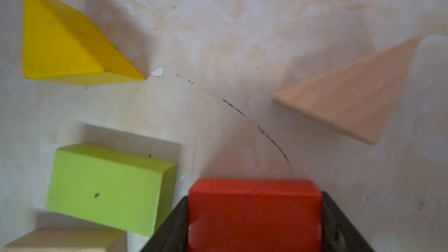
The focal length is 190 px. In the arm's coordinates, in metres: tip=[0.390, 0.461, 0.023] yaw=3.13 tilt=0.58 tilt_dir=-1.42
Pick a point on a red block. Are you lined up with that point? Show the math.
Red block: at (253, 216)
Going straight down, the gripper lands at: (248, 209)
Error right in the picture ≈ 0.003 m
Error up in the picture ≈ 0.002 m
Picture right, in the arm's axes = (cos(yaw), sin(yaw)) = (cos(3.13), sin(3.13)) = (-1.000, 0.012)
Picture up, in the arm's axes = (-sin(yaw), cos(yaw)) = (-0.012, -1.000)
Move = error right · picture right + error up · picture up = 0.003 · (-1.000, 0.012) + 0.002 · (-0.012, -1.000) = (-0.003, -0.002) m
New position = tip + move = (0.390, 0.461) + (-0.003, -0.002) = (0.387, 0.459) m
Distance to move = √((-0.003)² + (-0.002)²) = 0.004 m
Lined up (within 0.02 m)? 0.004 < 0.02, so yes
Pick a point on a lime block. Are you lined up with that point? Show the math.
Lime block: at (107, 189)
Going straight down, the gripper lands at: (248, 209)
Error right in the picture ≈ -0.069 m
Error up in the picture ≈ 0.009 m
Picture right, in the arm's axes = (cos(yaw), sin(yaw)) = (cos(3.13), sin(3.13)) = (-1.000, 0.012)
Picture up, in the arm's axes = (-sin(yaw), cos(yaw)) = (-0.012, -1.000)
Move = error right · picture right + error up · picture up = -0.069 · (-1.000, 0.012) + 0.009 · (-0.012, -1.000) = (0.069, -0.010) m
New position = tip + move = (0.390, 0.461) + (0.069, -0.010) = (0.459, 0.451) m
Distance to move = √(0.069² + (-0.010)²) = 0.070 m
Lined up (within 0.02 m)? 0.070 ≥ 0.02, so no
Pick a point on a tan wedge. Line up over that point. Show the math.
Tan wedge: at (348, 98)
Going straight down, the gripper lands at: (248, 209)
Error right in the picture ≈ 0.038 m
Error up in the picture ≈ 0.048 m
Picture right, in the arm's axes = (cos(yaw), sin(yaw)) = (cos(3.13), sin(3.13)) = (-1.000, 0.012)
Picture up, in the arm's axes = (-sin(yaw), cos(yaw)) = (-0.012, -1.000)
Move = error right · picture right + error up · picture up = 0.038 · (-1.000, 0.012) + 0.048 · (-0.012, -1.000) = (-0.039, -0.048) m
New position = tip + move = (0.390, 0.461) + (-0.039, -0.048) = (0.351, 0.413) m
Distance to move = √((-0.039)² + (-0.048)²) = 0.062 m
Lined up already (within 0.02 m)? 0.062 ≥ 0.02, so no
